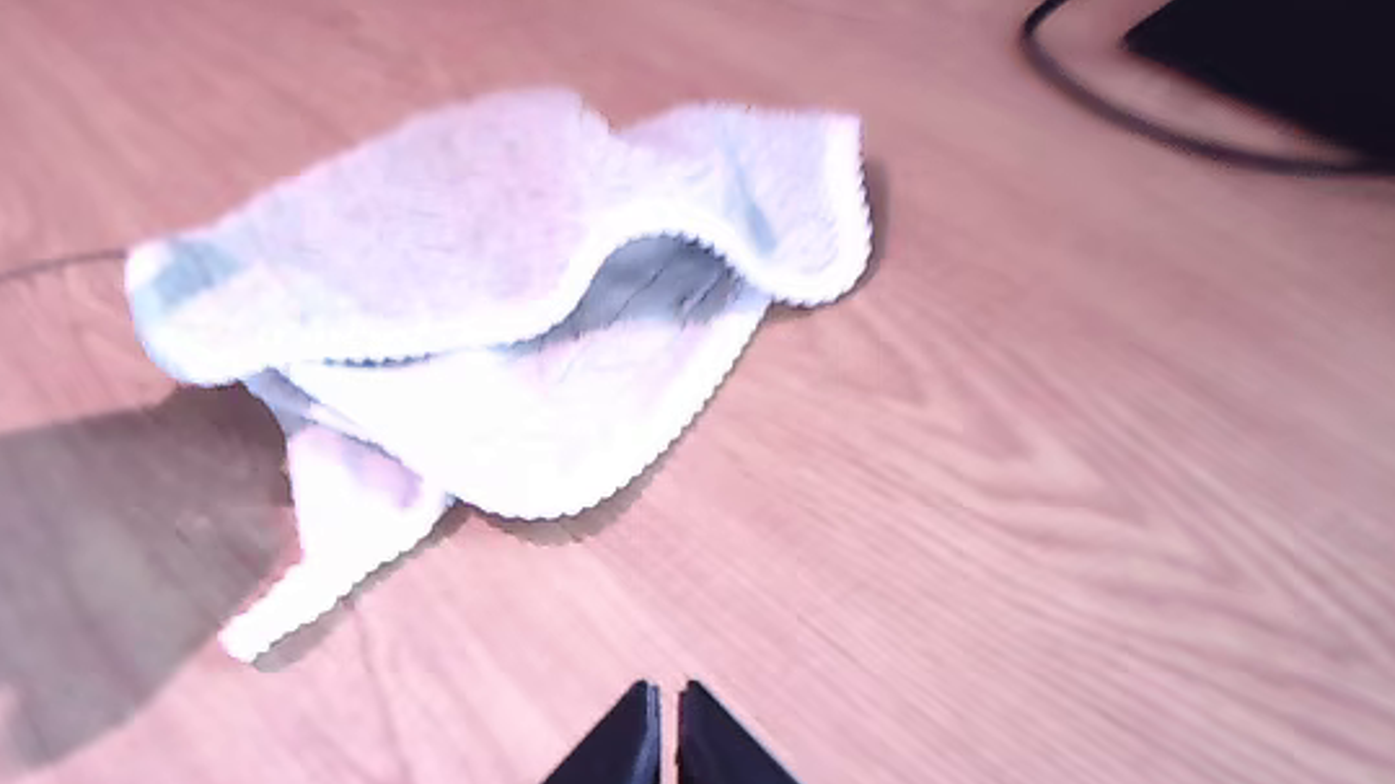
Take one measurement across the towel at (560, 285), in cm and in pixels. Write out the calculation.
Real size ≈ 20.8 cm
Edges: (275, 413), (861, 151)
Apparent size = √((861 − 275)² + (413 − 151)²) = 642 px
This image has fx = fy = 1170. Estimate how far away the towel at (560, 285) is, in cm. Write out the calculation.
Distance from the camera = focal length × real size / apparent size = 1170 × 20.8 / 642 = 37.9 cm
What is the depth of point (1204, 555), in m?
0.30
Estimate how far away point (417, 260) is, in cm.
38.6
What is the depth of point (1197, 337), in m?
0.34
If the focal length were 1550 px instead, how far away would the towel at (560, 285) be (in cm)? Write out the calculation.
Distance from the camera = focal length × real size / apparent size = 1550 × 20.8 / 642 = 50.2 cm
